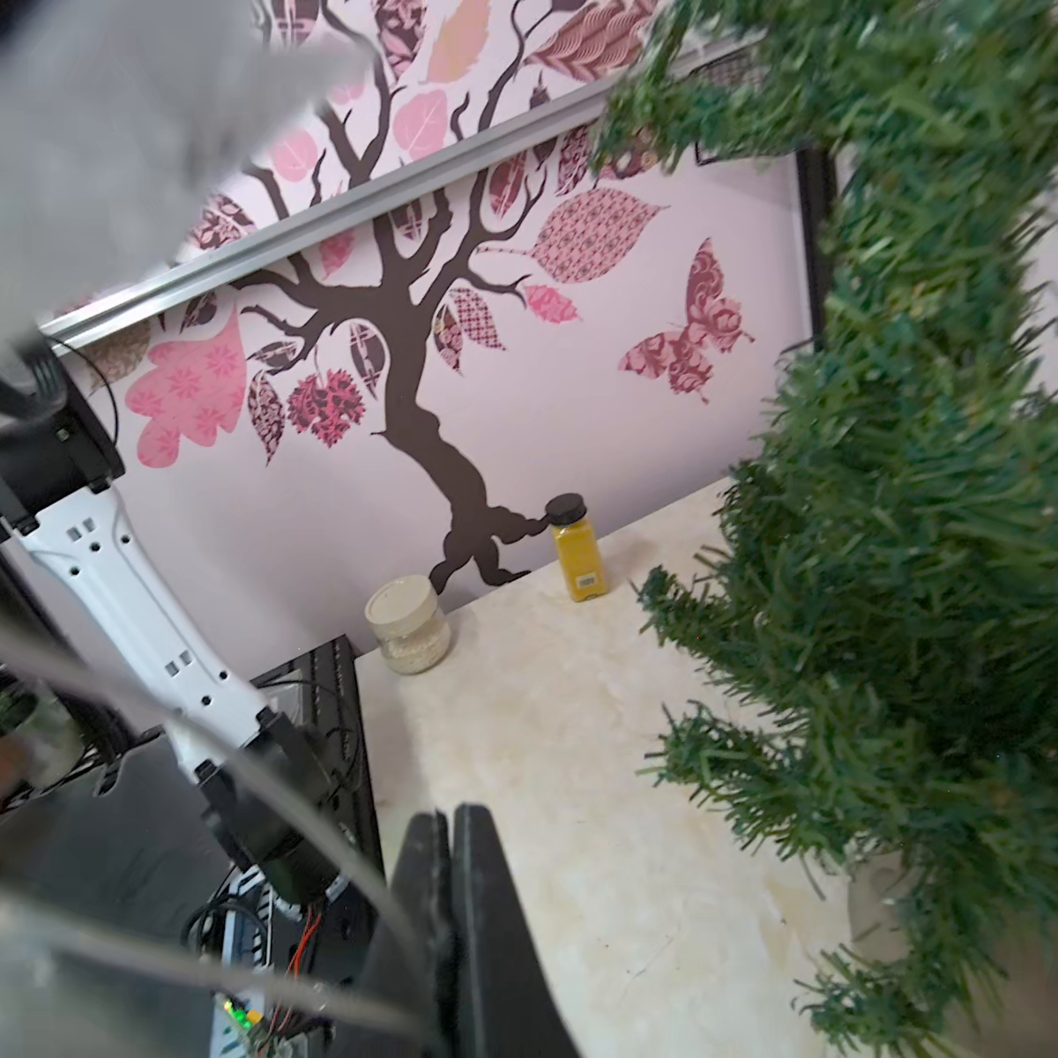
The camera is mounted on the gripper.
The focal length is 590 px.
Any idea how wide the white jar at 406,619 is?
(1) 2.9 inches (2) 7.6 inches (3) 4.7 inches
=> (1)
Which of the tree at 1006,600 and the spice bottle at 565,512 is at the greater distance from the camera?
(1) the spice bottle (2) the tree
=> (1)
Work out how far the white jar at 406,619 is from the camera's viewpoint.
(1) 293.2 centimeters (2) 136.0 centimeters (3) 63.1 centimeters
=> (3)
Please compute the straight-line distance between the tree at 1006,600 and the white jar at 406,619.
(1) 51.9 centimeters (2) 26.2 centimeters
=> (1)
